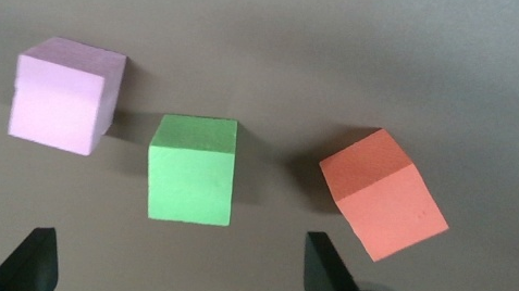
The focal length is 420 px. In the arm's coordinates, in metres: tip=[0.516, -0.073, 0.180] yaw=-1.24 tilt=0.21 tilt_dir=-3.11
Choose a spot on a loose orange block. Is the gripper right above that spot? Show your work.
Loose orange block: at (386, 193)
Spot straight below the gripper: (209, 104)
Error right in the picture ~ 0.129 m
Error up in the picture ~ -0.047 m
Picture right, in the arm's axes = (cos(yaw), sin(yaw)) = (cos(-1.24), sin(-1.24)) = (0.325, -0.946)
Picture up, in the arm's axes = (-sin(yaw), cos(yaw)) = (0.946, 0.325)
Move = error right * picture right + error up * picture up = 0.129 * (0.325, -0.946) + (-0.047) * (0.946, 0.325) = (-0.003, -0.137) m
Target = tip + move = (0.516, -0.073) + (-0.003, -0.137) = (0.513, -0.210) m
Distance to move = sqrt((-0.003)**2 + (-0.137)**2) = 0.137 m
Lined up (within 0.02 m)? 0.137 >= 0.02, so no
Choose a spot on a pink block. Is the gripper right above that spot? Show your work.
Pink block: at (64, 96)
Spot straight below the gripper: (209, 104)
Error right in the picture ~ -0.094 m
Error up in the picture ~ 0.025 m
Picture right, in the arm's axes = (cos(yaw), sin(yaw)) = (cos(-1.24), sin(-1.24)) = (0.325, -0.946)
Picture up, in the arm's axes = (-sin(yaw), cos(yaw)) = (0.946, 0.325)
Move = error right * picture right + error up * picture up = -0.094 * (0.325, -0.946) + 0.025 * (0.946, 0.325) = (-0.007, 0.097) m
Target = tip + move = (0.516, -0.073) + (-0.007, 0.097) = (0.509, 0.024) m
Distance to move = sqrt((-0.007)**2 + 0.097**2) = 0.097 m
Lined up (within 0.02 m)? 0.097 >= 0.02, so no
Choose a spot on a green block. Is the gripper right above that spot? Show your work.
Green block: at (193, 168)
Spot straight below the gripper: (209, 104)
Error right in the picture ~ -0.008 m
Error up in the picture ~ -0.029 m
Picture right, in the arm's axes = (cos(yaw), sin(yaw)) = (cos(-1.24), sin(-1.24)) = (0.325, -0.946)
Picture up, in the arm's axes = (-sin(yaw), cos(yaw)) = (0.946, 0.325)
Move = error right * picture right + error up * picture up = -0.008 * (0.325, -0.946) + (-0.029) * (0.946, 0.325) = (-0.030, -0.002) m
Target = tip + move = (0.516, -0.073) + (-0.030, -0.002) = (0.486, -0.075) m
Distance to move = sqrt((-0.030)**2 + (-0.002)**2) = 0.030 m
Lined up (within 0.02 m)? 0.030 >= 0.02, so no
